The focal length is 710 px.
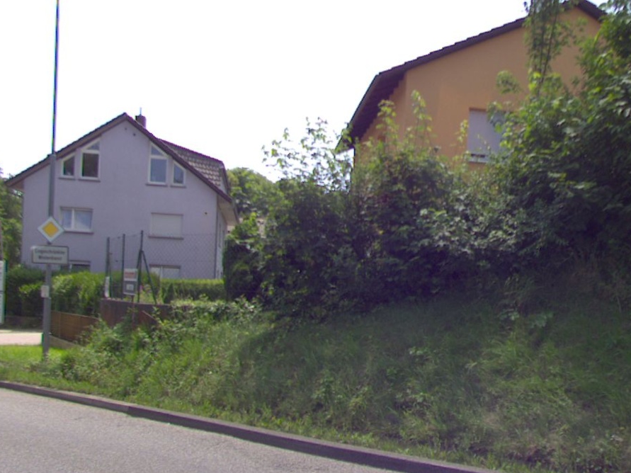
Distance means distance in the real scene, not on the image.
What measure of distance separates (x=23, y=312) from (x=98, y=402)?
26.6 metres

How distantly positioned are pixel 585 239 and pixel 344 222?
3.77m

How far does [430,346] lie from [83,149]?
115ft

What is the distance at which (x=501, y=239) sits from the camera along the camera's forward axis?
9.39m

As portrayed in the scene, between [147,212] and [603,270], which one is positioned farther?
[147,212]

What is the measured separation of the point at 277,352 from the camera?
1028cm

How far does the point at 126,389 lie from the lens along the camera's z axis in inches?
417

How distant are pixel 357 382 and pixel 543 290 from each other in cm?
253

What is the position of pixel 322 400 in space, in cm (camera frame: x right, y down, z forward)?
(10, 200, 879)

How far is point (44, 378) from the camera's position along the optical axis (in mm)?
12191

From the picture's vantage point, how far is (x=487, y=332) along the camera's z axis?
8257 millimetres

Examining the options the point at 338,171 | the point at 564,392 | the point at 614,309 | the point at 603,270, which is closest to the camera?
the point at 564,392

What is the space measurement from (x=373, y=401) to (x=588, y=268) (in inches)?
118

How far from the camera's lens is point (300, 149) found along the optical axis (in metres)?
11.7

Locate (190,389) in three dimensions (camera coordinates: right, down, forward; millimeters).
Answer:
(-1851, 2247, 10673)

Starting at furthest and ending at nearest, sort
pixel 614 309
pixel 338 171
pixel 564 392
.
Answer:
pixel 338 171 > pixel 614 309 > pixel 564 392

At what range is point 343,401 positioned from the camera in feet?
27.9

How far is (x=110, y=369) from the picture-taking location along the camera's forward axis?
35.5 feet

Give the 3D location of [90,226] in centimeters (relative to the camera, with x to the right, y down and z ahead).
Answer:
(-1214, -46, 3988)

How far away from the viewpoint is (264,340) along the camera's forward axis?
1066cm

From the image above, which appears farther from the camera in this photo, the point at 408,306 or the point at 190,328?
the point at 190,328

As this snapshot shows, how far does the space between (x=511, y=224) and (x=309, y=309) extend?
11.2 ft

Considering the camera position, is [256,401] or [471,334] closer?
[471,334]
